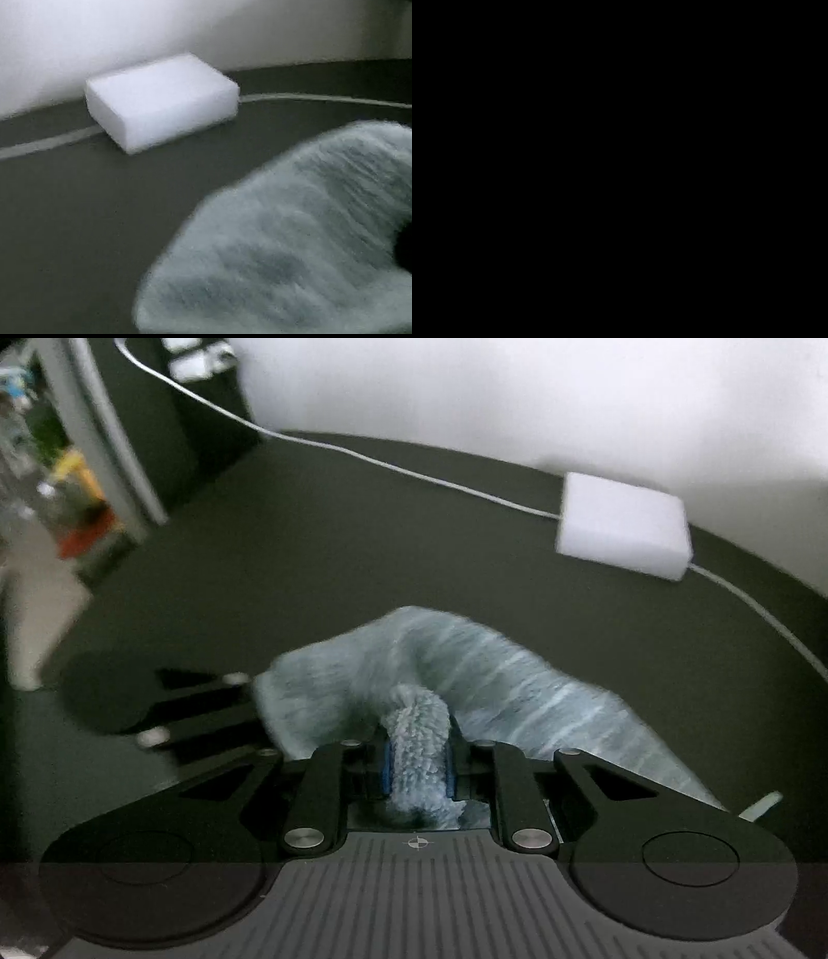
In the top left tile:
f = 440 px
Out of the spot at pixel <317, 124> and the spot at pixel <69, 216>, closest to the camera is the spot at pixel <69, 216>.
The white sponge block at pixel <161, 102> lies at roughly 32.0 cm from the camera.
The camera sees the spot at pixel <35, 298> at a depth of 21.2 cm.
